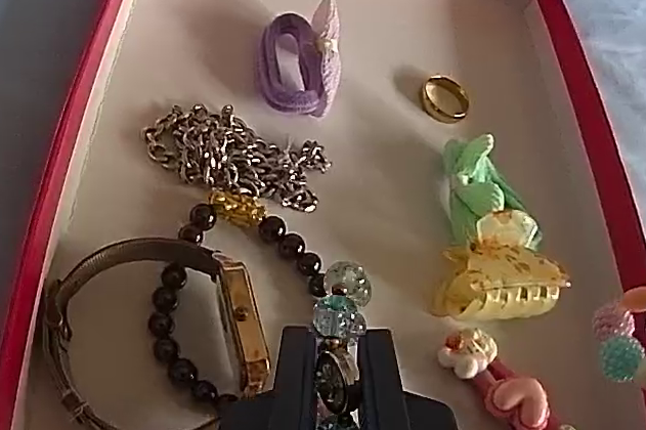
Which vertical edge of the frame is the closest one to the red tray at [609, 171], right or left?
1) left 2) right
2)

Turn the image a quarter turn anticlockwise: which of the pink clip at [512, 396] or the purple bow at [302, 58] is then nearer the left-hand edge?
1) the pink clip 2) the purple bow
2)

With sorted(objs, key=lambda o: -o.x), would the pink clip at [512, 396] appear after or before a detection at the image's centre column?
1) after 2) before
2)

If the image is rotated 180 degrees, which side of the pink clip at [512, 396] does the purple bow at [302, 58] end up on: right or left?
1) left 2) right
2)

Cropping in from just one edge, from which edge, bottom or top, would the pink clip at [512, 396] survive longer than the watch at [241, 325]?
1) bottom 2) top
2)

